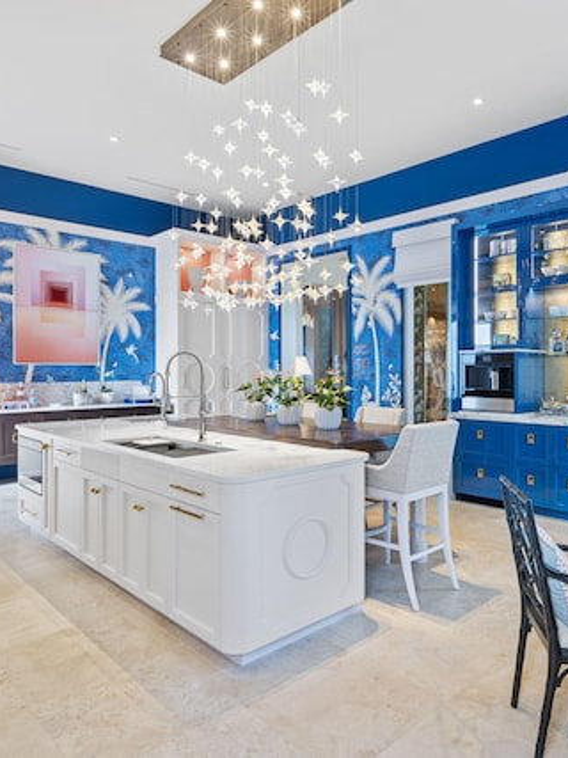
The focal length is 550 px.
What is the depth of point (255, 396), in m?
4.39
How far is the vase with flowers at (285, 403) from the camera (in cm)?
419.9
